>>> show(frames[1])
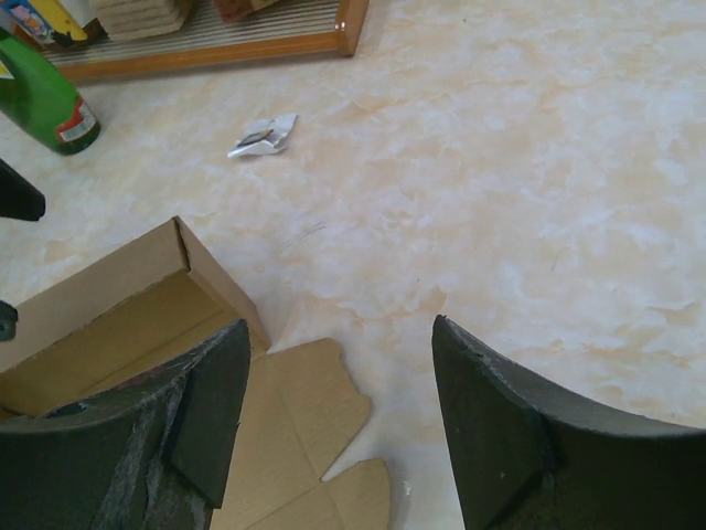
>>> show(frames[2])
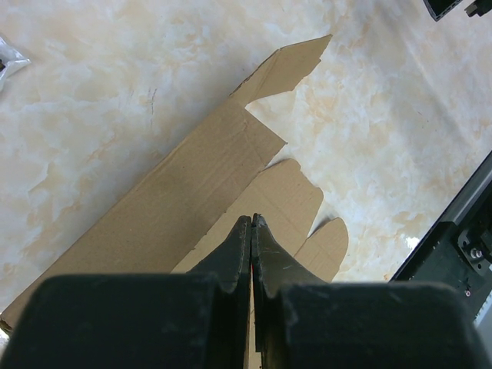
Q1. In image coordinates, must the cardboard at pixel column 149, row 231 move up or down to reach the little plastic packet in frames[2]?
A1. Up

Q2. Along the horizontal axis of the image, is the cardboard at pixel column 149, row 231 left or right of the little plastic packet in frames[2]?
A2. Right

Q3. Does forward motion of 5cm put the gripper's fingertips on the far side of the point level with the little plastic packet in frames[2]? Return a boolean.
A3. False

